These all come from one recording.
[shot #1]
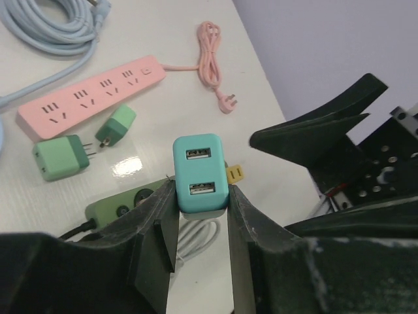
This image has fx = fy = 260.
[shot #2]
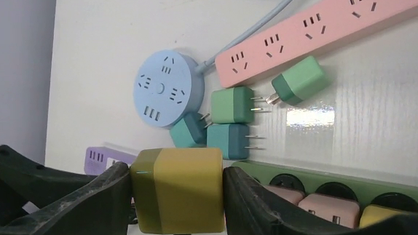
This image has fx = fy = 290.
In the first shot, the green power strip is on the left.
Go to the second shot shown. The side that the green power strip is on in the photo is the right.
